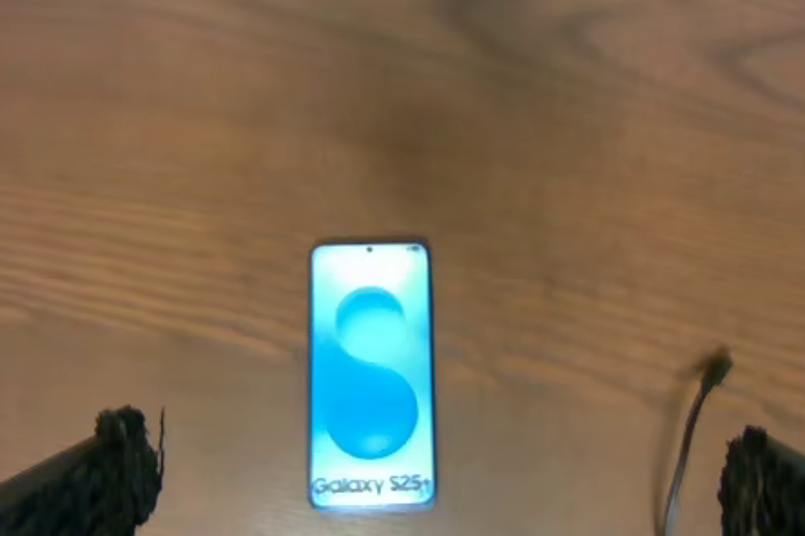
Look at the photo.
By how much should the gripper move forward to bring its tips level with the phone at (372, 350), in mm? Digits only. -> 226
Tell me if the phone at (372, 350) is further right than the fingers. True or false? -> false
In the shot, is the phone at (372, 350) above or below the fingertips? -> above
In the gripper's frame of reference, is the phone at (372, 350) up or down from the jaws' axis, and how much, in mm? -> 136 down
